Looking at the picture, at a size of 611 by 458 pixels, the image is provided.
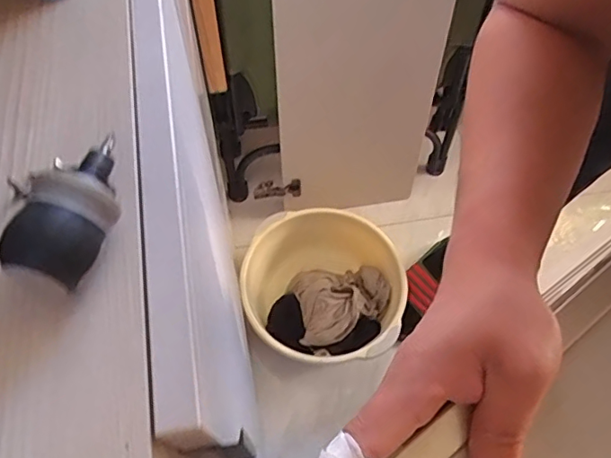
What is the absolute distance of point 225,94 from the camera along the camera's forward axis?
1004mm

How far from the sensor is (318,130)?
1054 millimetres

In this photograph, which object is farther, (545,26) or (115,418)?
(545,26)

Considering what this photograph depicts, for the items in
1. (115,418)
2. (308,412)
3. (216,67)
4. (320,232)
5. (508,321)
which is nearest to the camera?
(115,418)

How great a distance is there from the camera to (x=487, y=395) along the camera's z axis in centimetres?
25.0

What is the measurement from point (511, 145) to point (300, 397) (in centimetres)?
86.8

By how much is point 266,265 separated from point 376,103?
42.4 centimetres

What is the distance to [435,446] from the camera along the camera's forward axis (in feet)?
0.867

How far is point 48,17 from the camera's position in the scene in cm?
31.0

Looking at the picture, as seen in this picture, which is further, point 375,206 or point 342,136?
point 375,206

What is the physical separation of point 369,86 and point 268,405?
680 mm

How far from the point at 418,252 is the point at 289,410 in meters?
0.471

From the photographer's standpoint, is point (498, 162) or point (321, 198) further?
point (321, 198)

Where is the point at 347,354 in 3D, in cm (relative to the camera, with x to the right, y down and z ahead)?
(8.1, 24.2, 100.6)

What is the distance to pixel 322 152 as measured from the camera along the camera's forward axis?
1114 mm

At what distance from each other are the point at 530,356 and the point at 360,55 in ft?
2.581

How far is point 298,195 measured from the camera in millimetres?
1230

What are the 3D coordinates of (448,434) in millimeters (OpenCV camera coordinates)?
(73, 105, 266)

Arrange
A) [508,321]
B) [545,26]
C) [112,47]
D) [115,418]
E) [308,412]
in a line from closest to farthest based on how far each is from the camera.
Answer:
[115,418] < [508,321] < [112,47] < [545,26] < [308,412]

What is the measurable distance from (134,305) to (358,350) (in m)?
0.816

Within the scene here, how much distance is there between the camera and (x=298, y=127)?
1.027 meters

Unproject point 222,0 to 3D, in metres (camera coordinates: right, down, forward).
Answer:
(-0.137, -0.377, 0.859)

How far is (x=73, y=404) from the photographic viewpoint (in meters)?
0.208
